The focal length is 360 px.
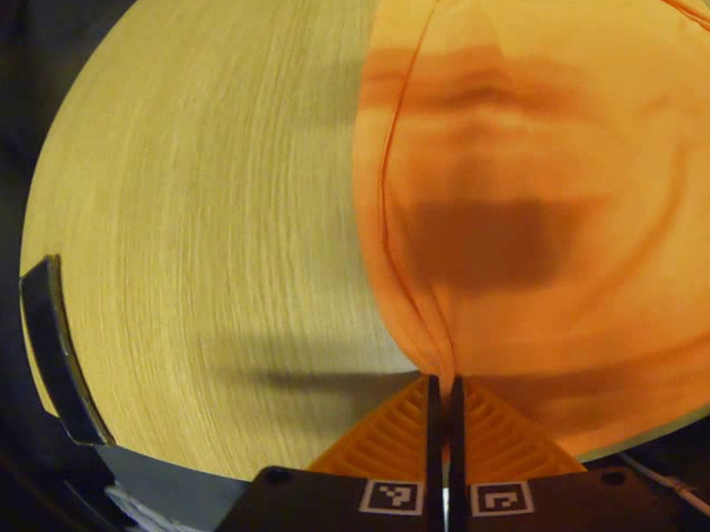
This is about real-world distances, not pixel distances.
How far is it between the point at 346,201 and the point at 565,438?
17.3cm

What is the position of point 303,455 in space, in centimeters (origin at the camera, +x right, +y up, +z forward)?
(-3.4, -11.5, 16.6)

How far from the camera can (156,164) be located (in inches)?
7.99

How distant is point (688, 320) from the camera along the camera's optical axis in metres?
0.122

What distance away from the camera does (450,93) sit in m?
0.159

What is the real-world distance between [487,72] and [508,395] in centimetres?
19.0

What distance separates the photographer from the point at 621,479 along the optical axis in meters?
0.055

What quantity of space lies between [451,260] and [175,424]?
0.202 meters

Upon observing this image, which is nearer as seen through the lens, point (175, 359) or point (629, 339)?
point (629, 339)

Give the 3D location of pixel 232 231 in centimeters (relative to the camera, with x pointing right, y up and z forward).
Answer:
(-6.6, 1.9, 18.1)

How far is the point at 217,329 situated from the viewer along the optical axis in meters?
0.177

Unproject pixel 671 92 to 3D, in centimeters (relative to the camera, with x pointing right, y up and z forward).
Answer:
(19.7, 12.8, 13.3)

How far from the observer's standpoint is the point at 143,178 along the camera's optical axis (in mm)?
205

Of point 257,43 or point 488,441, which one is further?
point 257,43

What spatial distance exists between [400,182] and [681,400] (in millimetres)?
206

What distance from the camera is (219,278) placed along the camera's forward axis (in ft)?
0.590

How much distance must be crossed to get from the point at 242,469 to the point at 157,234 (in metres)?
0.163

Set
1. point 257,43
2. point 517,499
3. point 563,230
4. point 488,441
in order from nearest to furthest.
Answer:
point 517,499
point 488,441
point 563,230
point 257,43

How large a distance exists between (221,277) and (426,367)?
11.4cm

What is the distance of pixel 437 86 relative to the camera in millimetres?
161

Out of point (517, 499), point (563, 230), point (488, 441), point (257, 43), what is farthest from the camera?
point (257, 43)

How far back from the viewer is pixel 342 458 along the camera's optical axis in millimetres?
95

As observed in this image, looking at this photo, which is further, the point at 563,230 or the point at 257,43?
the point at 257,43
